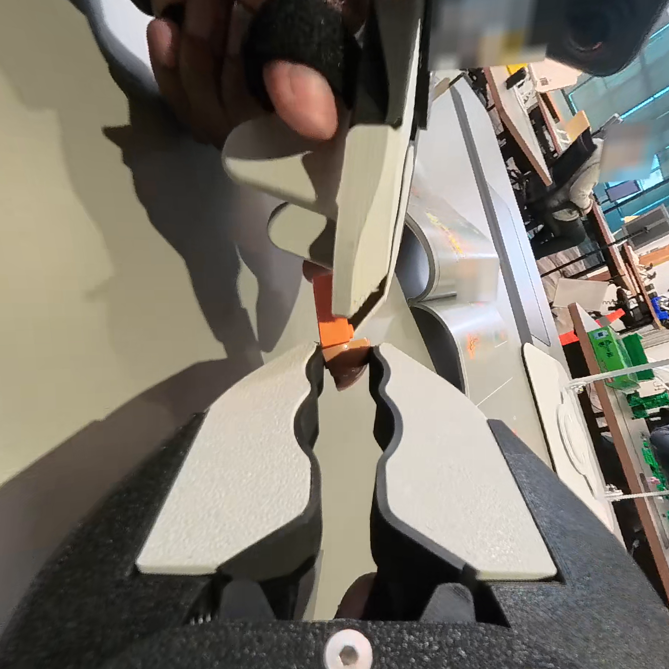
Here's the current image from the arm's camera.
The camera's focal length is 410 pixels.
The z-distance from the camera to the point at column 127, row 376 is 14 cm.
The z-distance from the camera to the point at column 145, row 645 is 5 cm.
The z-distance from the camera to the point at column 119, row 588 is 6 cm.
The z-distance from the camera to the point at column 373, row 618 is 17 cm.
